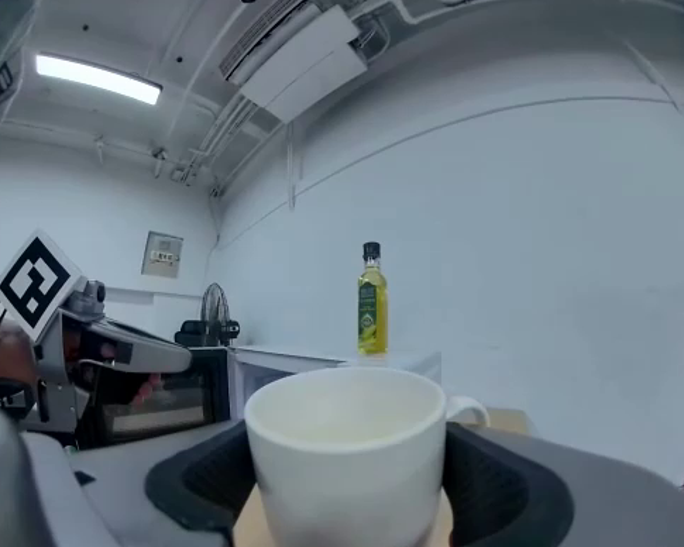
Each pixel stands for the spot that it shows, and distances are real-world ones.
**Question:** What's the length of the vector from the point at column 322, row 145 to the point at column 498, row 396?
**Answer:** 6 feet

**Question:** Between the point at column 389, row 240 and the point at column 199, row 254, which is nearer the lens?
**Answer:** the point at column 389, row 240

**Question:** How much further away from here is the point at column 184, row 330 than the point at column 215, row 300?
**Answer:** 2 feet

**Question:** From where this photo was taken, how far away is the point at column 322, row 145?
**Answer:** 5 feet

**Question:** Can you tell how far the point at column 397, row 152 is from the camera?
**Answer:** 4 feet

**Question:** Please give distance of the point at column 199, row 254 from the point at column 215, row 300.
**Answer:** 5 feet

